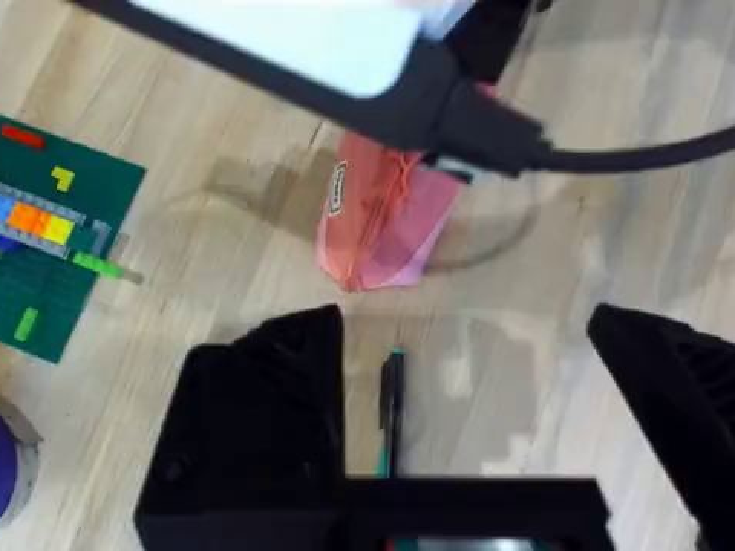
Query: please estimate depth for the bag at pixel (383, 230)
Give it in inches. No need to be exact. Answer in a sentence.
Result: Seen from the camera, the bag at pixel (383, 230) lies at a depth of 14 inches.
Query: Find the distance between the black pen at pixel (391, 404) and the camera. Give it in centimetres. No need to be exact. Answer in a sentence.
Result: The distance between the lens and the black pen at pixel (391, 404) is 40 centimetres.
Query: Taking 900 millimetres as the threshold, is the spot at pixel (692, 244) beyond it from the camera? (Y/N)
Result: N
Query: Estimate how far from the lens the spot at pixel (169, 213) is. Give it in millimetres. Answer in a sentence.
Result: From the lens, the spot at pixel (169, 213) is about 423 millimetres away.
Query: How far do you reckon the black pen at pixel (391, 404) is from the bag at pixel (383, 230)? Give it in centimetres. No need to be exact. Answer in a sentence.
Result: The real-world distance between the black pen at pixel (391, 404) and the bag at pixel (383, 230) is approximately 13 centimetres.
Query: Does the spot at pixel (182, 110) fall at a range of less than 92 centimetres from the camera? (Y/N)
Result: Y
